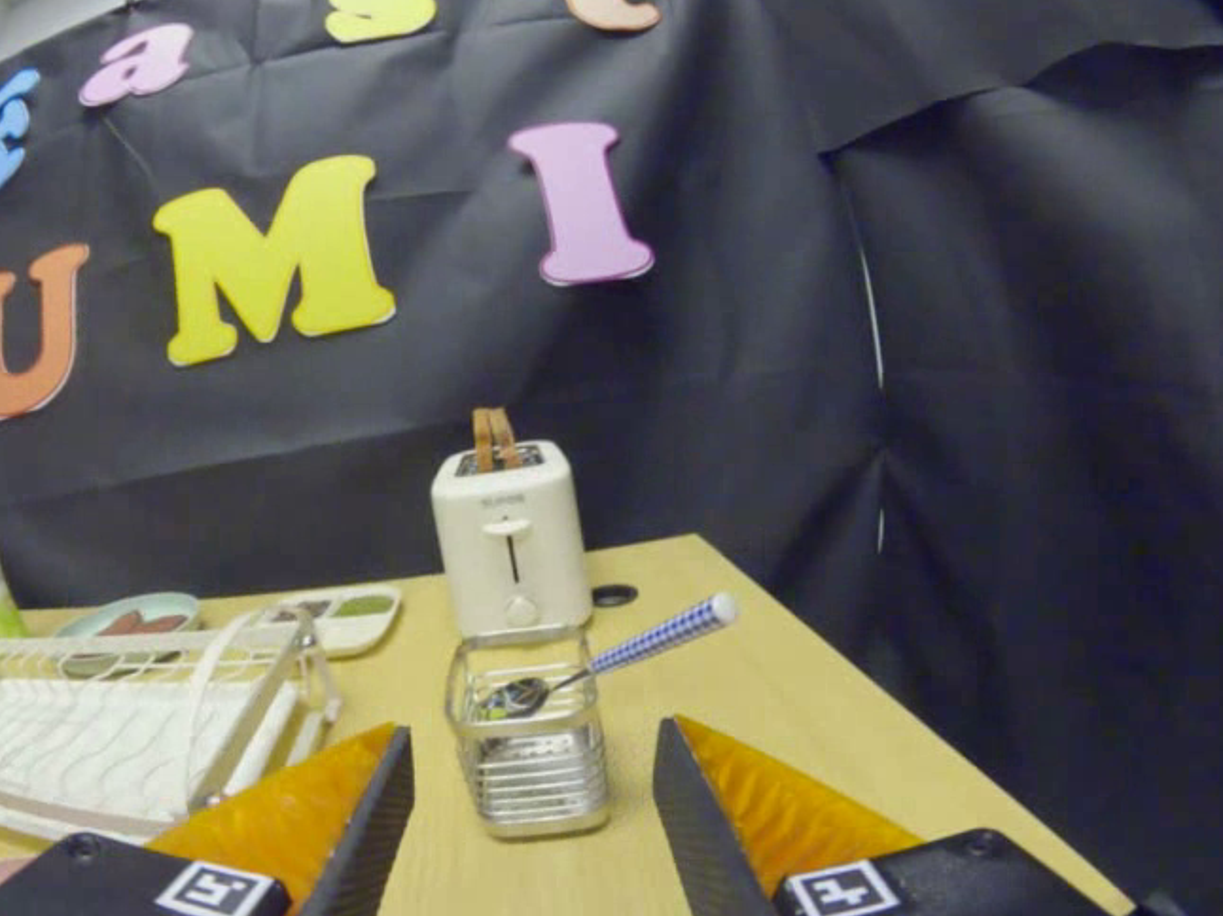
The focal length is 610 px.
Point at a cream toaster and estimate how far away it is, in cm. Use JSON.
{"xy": [500, 504], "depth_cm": 47.7}
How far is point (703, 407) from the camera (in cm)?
84.2
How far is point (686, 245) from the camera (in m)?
0.809
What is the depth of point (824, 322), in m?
0.822
